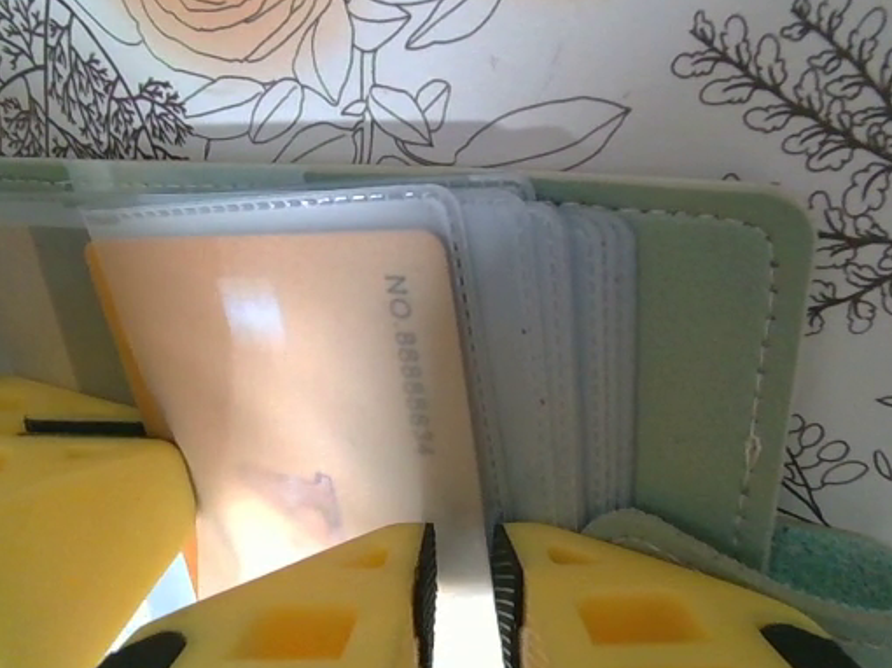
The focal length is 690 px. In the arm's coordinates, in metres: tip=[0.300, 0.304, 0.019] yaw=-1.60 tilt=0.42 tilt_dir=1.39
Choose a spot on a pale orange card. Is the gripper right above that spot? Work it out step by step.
Pale orange card: at (298, 380)
Spot straight below the gripper: (468, 551)
Gap right in the image ≈ -0.022 m
Gap up in the image ≈ 0.024 m
Image right, in the arm's axes = (cos(yaw), sin(yaw)) = (cos(-1.60), sin(-1.60)) = (-0.029, -1.000)
Image up, in the arm's axes = (-sin(yaw), cos(yaw)) = (1.000, -0.029)
Move = gap right × image right + gap up × image up = -0.022 × (-0.029, -1.000) + 0.024 × (1.000, -0.029) = (0.025, 0.021) m
New position = tip + move = (0.300, 0.304) + (0.025, 0.021) = (0.325, 0.325) m
Length of the move = √(0.025² + 0.021²) = 0.033 m
Lined up (within 0.02 m)? 0.033 ≥ 0.02, so no
